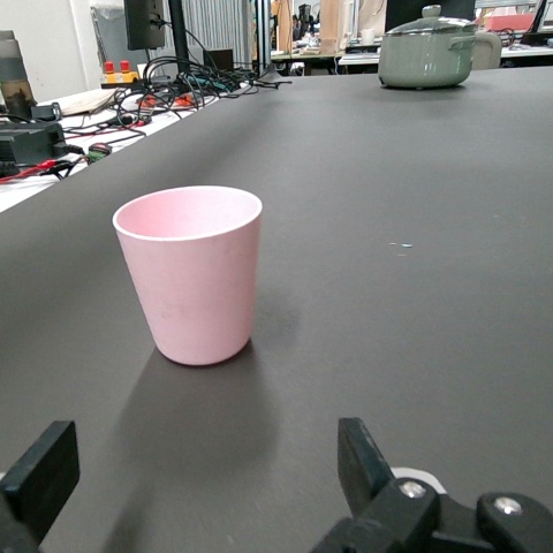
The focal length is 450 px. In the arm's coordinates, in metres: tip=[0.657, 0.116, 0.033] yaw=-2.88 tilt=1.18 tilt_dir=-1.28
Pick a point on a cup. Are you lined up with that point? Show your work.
Cup: at (190, 272)
Spot straight below the gripper: (217, 496)
Error right in the image ≈ -0.009 m
Error up in the image ≈ 0.072 m
Image right, in the arm's axes = (cos(yaw), sin(yaw)) = (cos(-2.88), sin(-2.88)) = (-0.966, -0.259)
Image up, in the arm's axes = (-sin(yaw), cos(yaw)) = (0.259, -0.966)
Move = error right * image right + error up * image up = -0.009 * (-0.966, -0.259) + 0.072 * (0.259, -0.966) = (0.027, -0.067) m
Goal = tip + move = (0.657, 0.116) + (0.027, -0.067) = (0.684, 0.049) m
Length of the move = sqrt(0.027^2 + (-0.067)^2) = 0.072 m
Lined up (within 0.02 m)? 0.072 >= 0.02, so no
